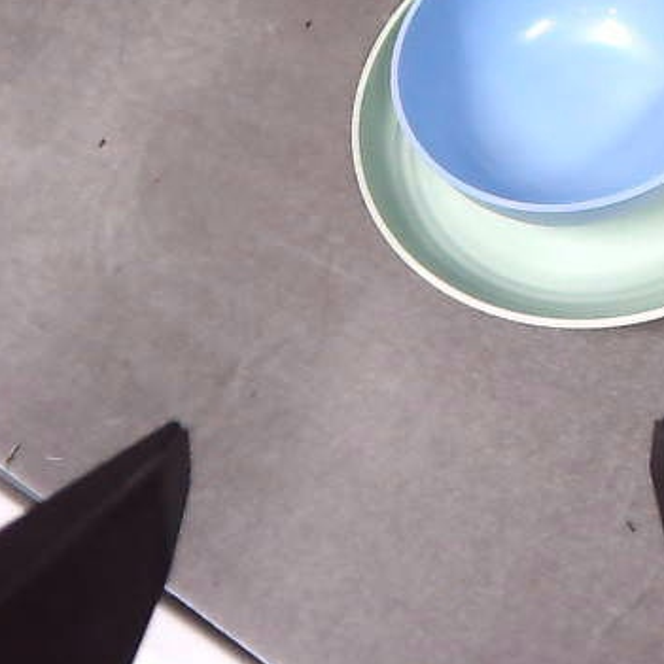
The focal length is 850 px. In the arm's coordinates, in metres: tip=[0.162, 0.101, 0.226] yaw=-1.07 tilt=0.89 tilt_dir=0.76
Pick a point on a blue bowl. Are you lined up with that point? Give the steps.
Blue bowl: pixel (576, 55)
Spot straight below the gripper: (595, 590)
Offset right in the picture ≈ 0.013 m, ignoring height (the point only appears left of the landing spot because of the viewpoint)
Offset up in the picture ≈ 0.226 m
Picture right, in the arm's axes = (cos(yaw), sin(yaw)) = (cos(-1.07), sin(-1.07)) = (0.480, -0.877)
Picture up, in the arm's axes = (-sin(yaw), cos(yaw)) = (0.877, 0.480)
Move = offset right · picture right + offset up · picture up = 0.013 · (0.480, -0.877) + 0.226 · (0.877, 0.480) = (0.204, 0.097) m
Target = tip + move = (0.162, 0.101) + (0.204, 0.097) = (0.366, 0.198) m
Length of the move = √(0.204² + 0.097²) = 0.226 m
Lined up (within 0.02 m)? 0.226 ≥ 0.02, so no
